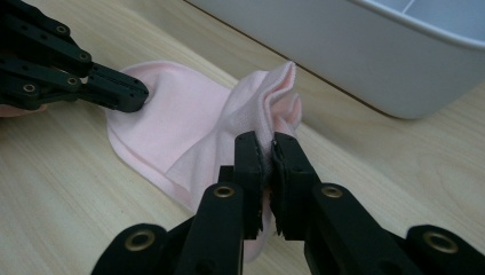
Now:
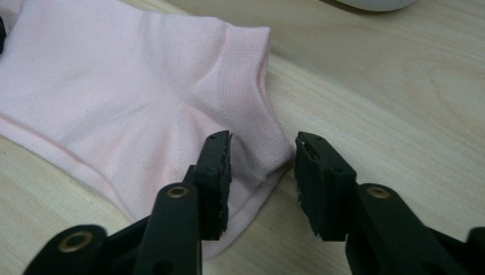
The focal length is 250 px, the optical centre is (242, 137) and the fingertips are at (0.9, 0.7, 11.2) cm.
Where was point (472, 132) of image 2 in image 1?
[465, 215]
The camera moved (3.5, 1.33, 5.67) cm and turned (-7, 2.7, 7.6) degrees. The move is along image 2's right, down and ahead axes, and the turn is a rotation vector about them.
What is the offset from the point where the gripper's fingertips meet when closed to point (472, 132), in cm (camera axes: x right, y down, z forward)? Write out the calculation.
Match in image 1: (465, 215)
Lens distortion: small
With the camera's turn undone = (465, 215) rotated by (7, -2.7, -7.6) degrees = (446, 153)
Disparity in x = 446 - 472 = -26 px
Pixels from centre = 446 - 242 = 204 px
Depth = (focal length * move right - pixels from centre * move ahead) / disparity = (250 * 3.5 - 204 * 5.67) / (-26) = (875 - 1156.68) / (-26) = -281.68 / (-26) = 10.8 cm
Right of the camera ≈ 10.1 cm
Down from the camera ≈ -0.2 cm
From the fingertips = (right, down, depth) - fingertips = (10.1, -0.2, 10.8) - (0.9, 0.7, 11.2) = (9.2, -0.9, -0.4) cm
Would the fingertips close on that exact spot? no
